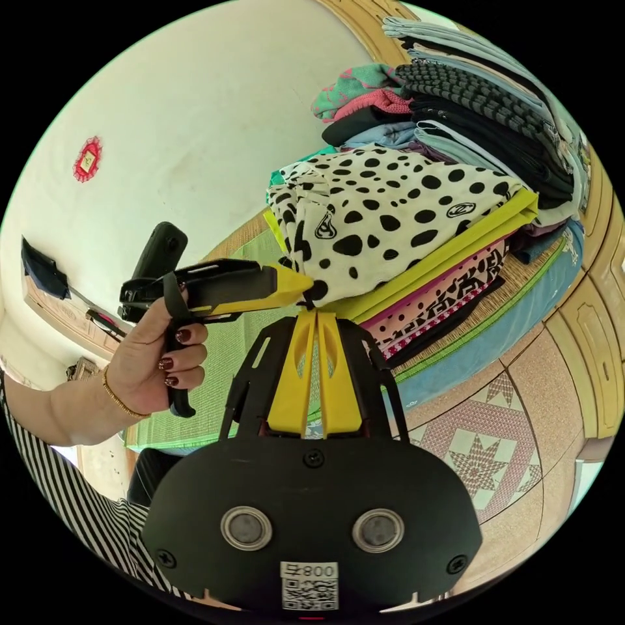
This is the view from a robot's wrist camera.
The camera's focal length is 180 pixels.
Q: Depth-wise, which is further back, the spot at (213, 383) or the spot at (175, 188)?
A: The spot at (175, 188) is the more distant one.
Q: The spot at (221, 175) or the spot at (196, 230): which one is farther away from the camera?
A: The spot at (196, 230), I'd say.
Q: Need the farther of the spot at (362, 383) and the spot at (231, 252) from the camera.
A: The more distant is the spot at (231, 252).
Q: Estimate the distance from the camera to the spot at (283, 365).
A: 8.2 cm from the camera.
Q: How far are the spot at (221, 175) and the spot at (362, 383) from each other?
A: Roughly 98.9 cm.
